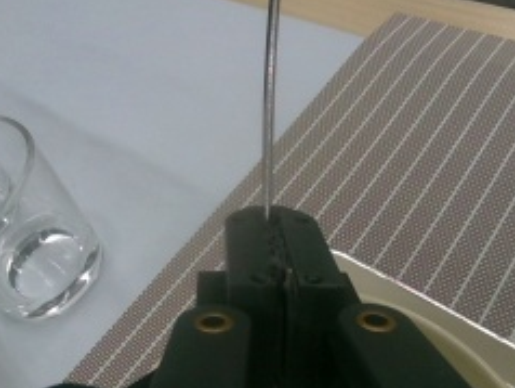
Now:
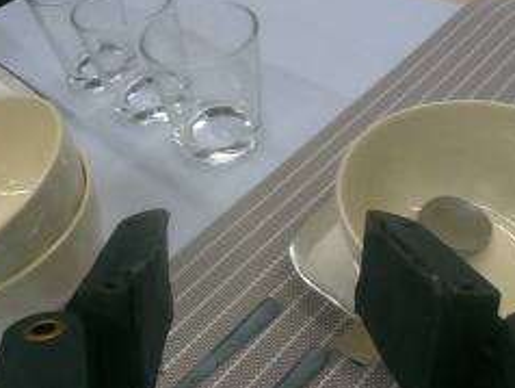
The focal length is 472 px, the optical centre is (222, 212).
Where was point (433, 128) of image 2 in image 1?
hidden
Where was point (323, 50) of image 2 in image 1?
[191, 121]
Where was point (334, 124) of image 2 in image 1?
[194, 243]
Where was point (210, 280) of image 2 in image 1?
out of view
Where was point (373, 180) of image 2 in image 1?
out of view
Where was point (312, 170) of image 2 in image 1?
[160, 324]
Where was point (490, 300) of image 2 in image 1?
on the gripper
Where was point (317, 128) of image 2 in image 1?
[172, 252]
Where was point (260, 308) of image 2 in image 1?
out of view
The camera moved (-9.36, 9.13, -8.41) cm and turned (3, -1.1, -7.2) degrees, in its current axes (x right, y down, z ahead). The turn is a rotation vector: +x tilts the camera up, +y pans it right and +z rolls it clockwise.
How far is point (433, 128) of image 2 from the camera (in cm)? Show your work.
Same point in image 1: hidden, so can't triangulate
Depth by eye: about 24.2 cm
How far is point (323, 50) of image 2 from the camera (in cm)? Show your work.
Same point in image 1: (191, 121)
Lens distortion: small
With the camera's turn undone = (191, 121) rotated by (-3, 1.1, 7.2) degrees = (210, 144)
Shift in x = 210 - 323 = -113 px
Pixels from centre = 210 - 222 = -12 px
Depth = (focal length * move right - pixels from centre * move ahead) / shift = (472 * (-9.36) - (-12) * (-8.41)) / (-113) = (-4417.92 - 100.92) / (-113) = -4518.84 / (-113) = 40.0 cm
